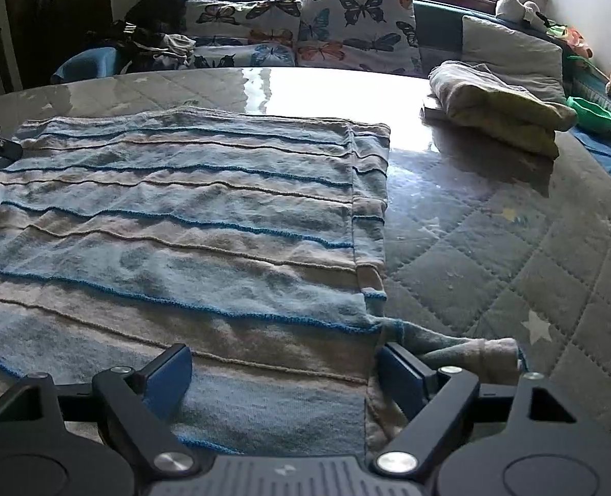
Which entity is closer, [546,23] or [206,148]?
[206,148]

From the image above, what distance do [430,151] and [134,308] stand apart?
0.929ft

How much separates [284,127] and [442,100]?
0.640 feet

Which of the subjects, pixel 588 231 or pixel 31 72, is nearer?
pixel 588 231

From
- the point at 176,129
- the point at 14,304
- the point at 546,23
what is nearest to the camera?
the point at 14,304

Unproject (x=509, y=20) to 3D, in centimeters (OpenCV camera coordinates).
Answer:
(114.0, -125.5, 162.5)

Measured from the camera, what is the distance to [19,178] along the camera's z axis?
280 mm

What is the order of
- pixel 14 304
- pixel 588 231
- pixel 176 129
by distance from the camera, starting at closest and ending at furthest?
pixel 14 304
pixel 588 231
pixel 176 129

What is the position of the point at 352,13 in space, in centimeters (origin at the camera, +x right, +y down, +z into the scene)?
(23.6, -111.5, 157.3)

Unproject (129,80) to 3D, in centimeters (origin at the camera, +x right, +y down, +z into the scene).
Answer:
(-26.0, -25.5, 49.7)

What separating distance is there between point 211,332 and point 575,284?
234mm

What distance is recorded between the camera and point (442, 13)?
5.273ft

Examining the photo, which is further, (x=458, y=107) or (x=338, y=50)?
(x=338, y=50)

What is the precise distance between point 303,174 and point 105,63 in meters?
1.457

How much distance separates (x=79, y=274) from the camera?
0.625ft

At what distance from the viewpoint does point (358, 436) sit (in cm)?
13.0

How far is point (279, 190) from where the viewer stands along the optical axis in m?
0.252

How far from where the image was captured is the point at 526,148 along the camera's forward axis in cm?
35.6

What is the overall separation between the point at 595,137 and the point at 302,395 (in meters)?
1.858

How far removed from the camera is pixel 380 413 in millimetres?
138

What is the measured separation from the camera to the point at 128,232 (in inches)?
8.59

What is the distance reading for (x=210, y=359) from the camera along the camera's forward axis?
15.5 cm

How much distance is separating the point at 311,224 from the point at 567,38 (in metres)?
2.389
